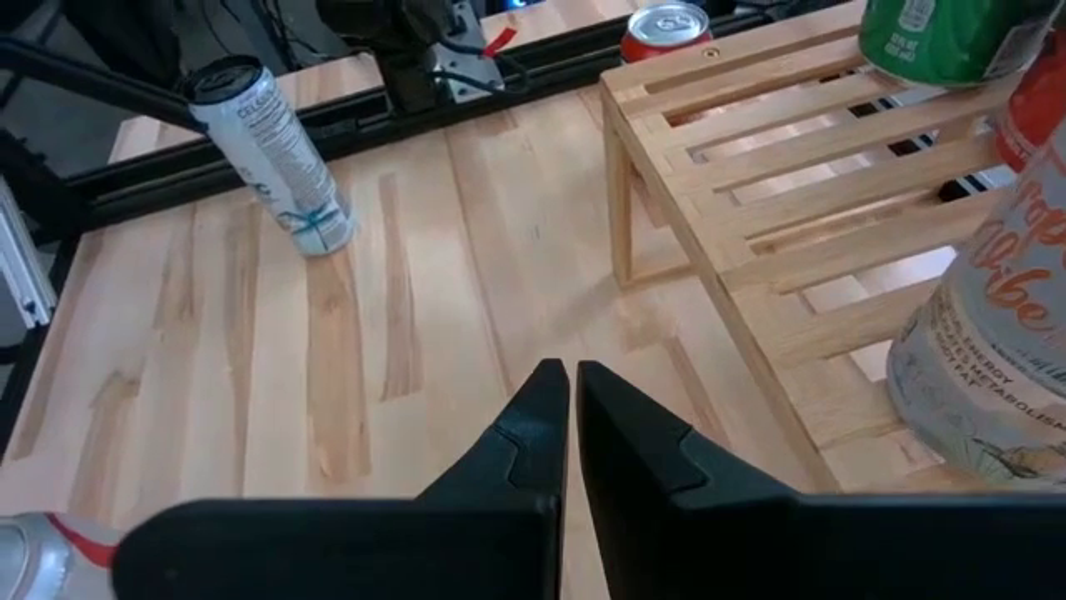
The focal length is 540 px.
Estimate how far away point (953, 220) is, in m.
0.192
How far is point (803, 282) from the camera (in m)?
0.188
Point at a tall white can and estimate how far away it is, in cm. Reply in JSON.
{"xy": [978, 349], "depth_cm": 11.9}
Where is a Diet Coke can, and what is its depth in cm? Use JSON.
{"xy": [668, 27], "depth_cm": 37.1}
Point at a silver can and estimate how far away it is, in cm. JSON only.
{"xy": [57, 549], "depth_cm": 23.2}
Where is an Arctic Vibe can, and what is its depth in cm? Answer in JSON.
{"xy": [245, 114], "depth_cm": 34.8}
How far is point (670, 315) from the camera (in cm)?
38.0
